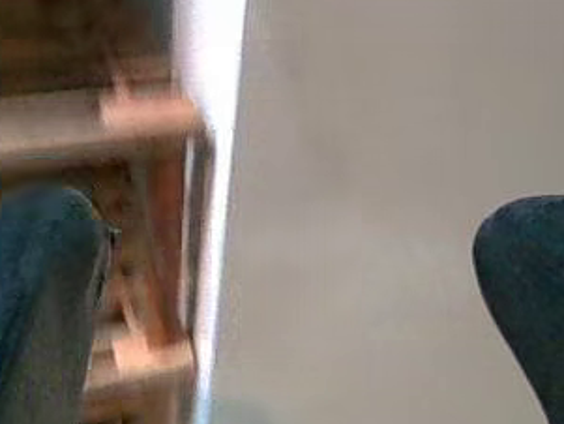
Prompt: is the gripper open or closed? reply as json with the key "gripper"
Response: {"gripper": "open"}

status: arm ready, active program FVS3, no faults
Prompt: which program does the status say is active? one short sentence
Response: the active program is FVS3.

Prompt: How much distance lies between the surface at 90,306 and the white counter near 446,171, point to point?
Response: 357 millimetres

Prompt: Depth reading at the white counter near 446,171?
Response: 433 millimetres

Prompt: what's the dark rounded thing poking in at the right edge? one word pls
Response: finger

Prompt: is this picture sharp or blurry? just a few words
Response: pretty blurry, soft detail

